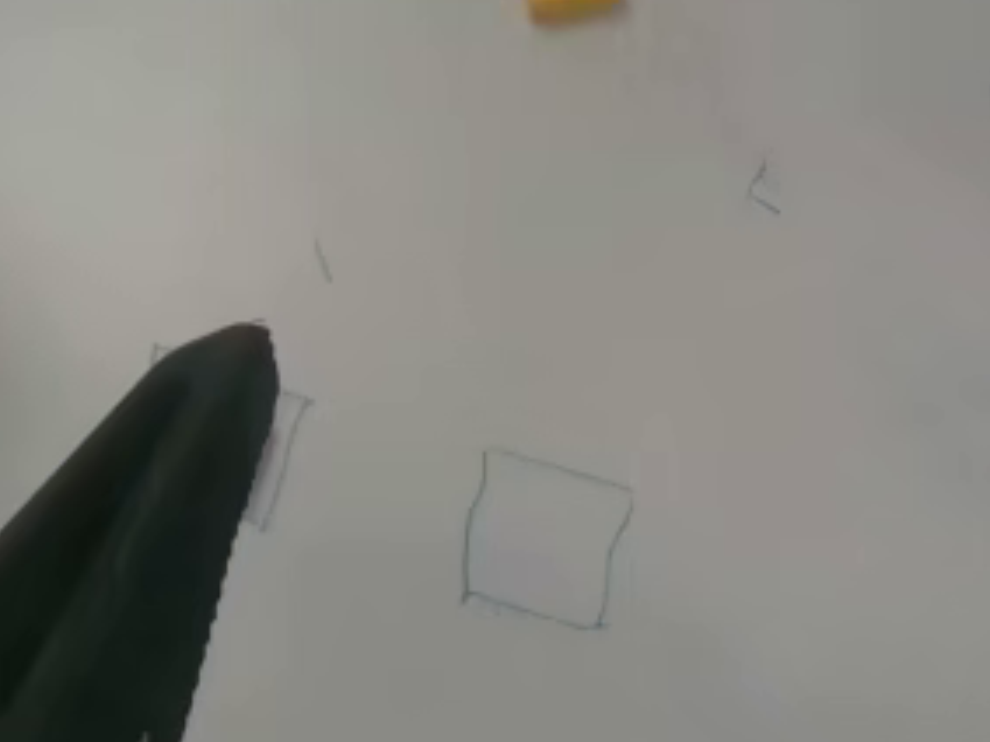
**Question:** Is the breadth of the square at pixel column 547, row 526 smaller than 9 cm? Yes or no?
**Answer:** yes

